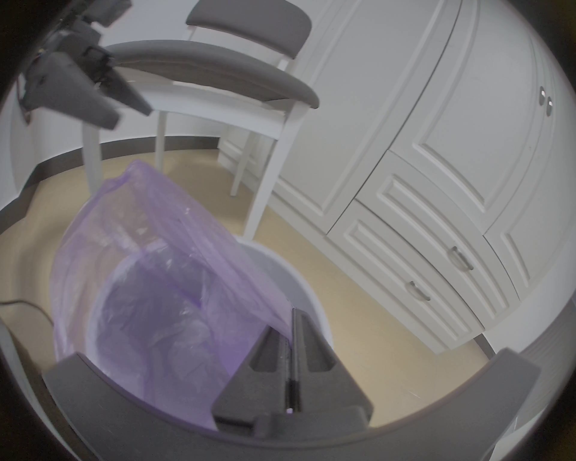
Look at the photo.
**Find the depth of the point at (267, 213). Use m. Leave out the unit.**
0.682

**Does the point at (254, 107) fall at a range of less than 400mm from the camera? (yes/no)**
yes

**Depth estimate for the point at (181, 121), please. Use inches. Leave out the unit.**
26.7

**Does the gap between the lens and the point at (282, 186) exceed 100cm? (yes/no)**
no

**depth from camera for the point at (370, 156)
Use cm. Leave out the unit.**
40.8

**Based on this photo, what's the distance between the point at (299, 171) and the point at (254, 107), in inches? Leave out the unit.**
15.6

